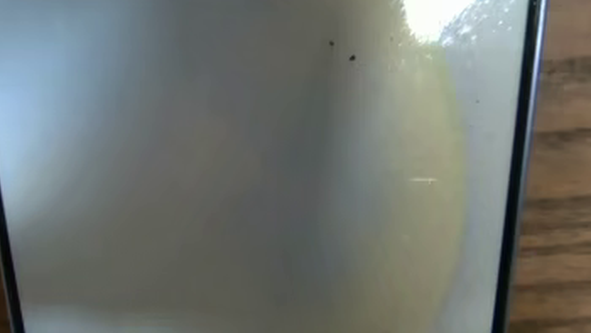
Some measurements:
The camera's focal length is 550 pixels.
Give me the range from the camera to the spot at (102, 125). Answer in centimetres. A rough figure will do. Approximately 8 centimetres.
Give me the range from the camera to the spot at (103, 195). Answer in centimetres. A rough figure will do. Approximately 8 centimetres.
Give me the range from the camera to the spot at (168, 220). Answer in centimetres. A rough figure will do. Approximately 8 centimetres.
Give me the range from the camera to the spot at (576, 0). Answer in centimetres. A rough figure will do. Approximately 8 centimetres.
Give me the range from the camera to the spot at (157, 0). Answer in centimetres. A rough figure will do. Approximately 7 centimetres.
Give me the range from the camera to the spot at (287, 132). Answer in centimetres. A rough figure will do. Approximately 8 centimetres.
